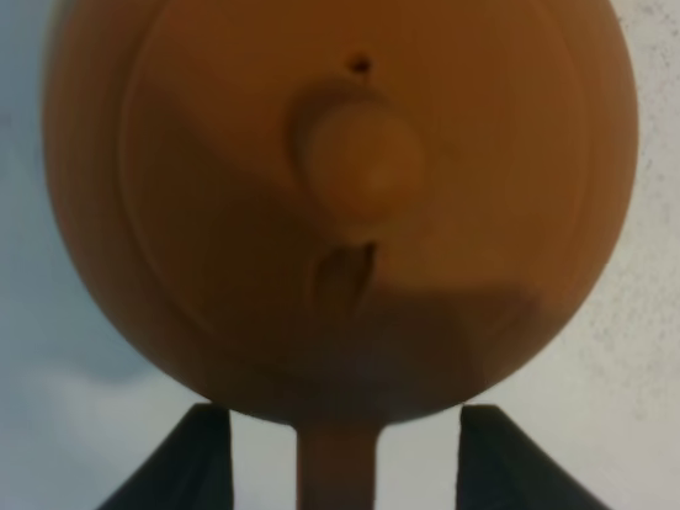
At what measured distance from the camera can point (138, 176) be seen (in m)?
0.09

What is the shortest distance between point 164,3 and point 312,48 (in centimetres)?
1.8

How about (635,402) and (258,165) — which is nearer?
(258,165)

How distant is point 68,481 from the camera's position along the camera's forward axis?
0.599 ft

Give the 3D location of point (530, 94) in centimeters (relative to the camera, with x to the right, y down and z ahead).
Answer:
(2.4, -2.0, 9.4)

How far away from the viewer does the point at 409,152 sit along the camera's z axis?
0.293ft

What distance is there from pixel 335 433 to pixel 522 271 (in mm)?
34

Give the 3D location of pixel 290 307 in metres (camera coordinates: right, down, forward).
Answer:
(-0.006, 0.007, 0.096)

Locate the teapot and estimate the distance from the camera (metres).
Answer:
(338, 170), 0.088 metres

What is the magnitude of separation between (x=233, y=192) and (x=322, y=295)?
0.057 feet

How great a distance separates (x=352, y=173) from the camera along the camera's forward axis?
88mm

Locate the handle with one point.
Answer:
(338,484)

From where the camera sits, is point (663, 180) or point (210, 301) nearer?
point (210, 301)

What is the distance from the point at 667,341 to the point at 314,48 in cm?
12.3

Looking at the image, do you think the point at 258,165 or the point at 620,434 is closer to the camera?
the point at 258,165

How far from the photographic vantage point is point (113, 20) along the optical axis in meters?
0.09

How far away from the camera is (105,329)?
17.3cm

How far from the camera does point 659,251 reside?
16.8 cm

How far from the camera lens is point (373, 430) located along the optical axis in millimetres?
105
